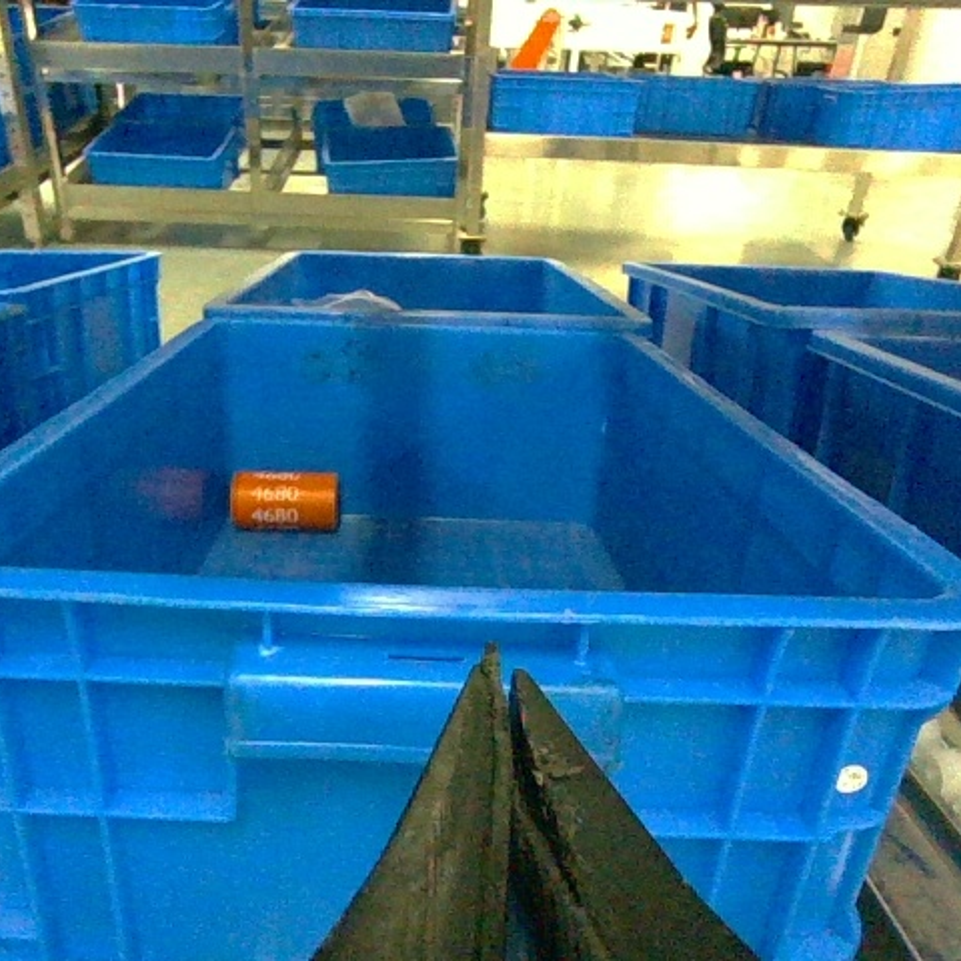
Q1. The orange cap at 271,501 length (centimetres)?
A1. Around 7.9 cm.

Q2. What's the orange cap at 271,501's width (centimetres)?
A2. Around 4.2 cm.

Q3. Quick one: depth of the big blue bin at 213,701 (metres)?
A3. Around 0.223 m.

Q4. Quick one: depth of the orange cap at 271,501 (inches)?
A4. Around 23.6 in.

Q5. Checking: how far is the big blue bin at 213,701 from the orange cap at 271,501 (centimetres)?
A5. Around 38.3 cm.

